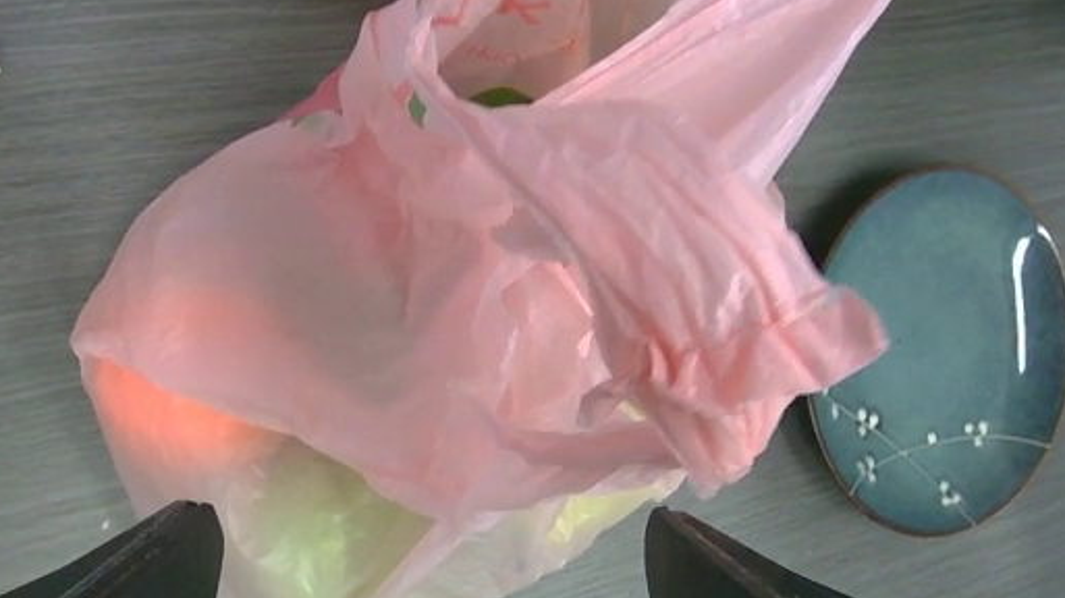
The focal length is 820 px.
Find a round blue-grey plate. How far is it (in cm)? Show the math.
Pixel: (937, 435)
Opposite edges: (922, 535), (966, 170)
Span in the image = √((966 − 922)² + (535 − 170)²) = 368 px
True span ≈ 21.0 cm
Depth = focal length × true span / span in the image = 820 × 21.0 / 368 = 46.8 cm
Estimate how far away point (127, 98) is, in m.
0.333
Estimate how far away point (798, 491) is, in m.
0.466
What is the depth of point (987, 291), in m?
0.488
